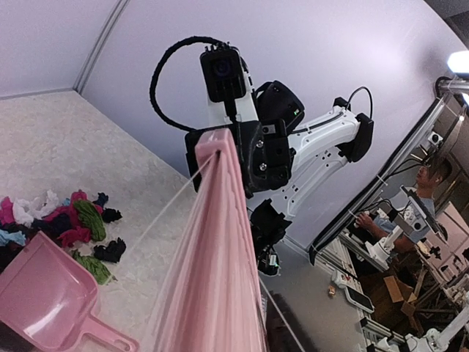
what's the forward distance to the pink dustpan located at (47, 291) from the fingertips along the gripper's pointing direction
A: 12.8 inches
B: 22.9 inches
C: 7.2 inches
D: 4.0 inches
-> D
is the gripper right of the green scrap located at (90, 218)
A: No
B: Yes
-> B
sideways and vertical correction to aim the gripper at the pink dustpan located at (47, 291)?
A: 9.8 inches to the left and 6.4 inches down
B: 9.8 inches to the left and 6.4 inches up
C: 9.8 inches to the right and 6.4 inches down
D: 9.8 inches to the right and 6.4 inches up
-> A
Along the approach direction, how far is the green scrap located at (90, 218) past the fingertips?
A: 15.7 inches
B: 9.5 inches
-> B
